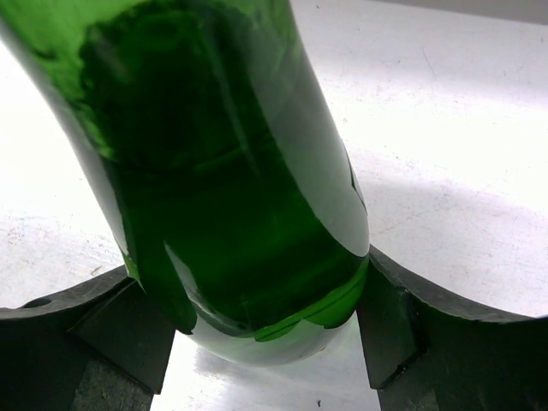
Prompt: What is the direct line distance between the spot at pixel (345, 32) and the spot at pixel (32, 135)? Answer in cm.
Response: Estimated: 21.4 cm.

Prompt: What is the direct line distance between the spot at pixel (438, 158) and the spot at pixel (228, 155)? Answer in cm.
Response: Estimated: 17.3 cm.

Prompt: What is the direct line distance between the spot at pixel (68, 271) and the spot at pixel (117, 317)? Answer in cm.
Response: Estimated: 12.5 cm.

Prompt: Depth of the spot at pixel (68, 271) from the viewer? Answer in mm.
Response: The depth is 186 mm.

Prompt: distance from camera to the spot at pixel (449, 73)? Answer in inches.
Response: Its depth is about 8.5 in.

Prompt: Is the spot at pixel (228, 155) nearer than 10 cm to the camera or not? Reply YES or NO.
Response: YES

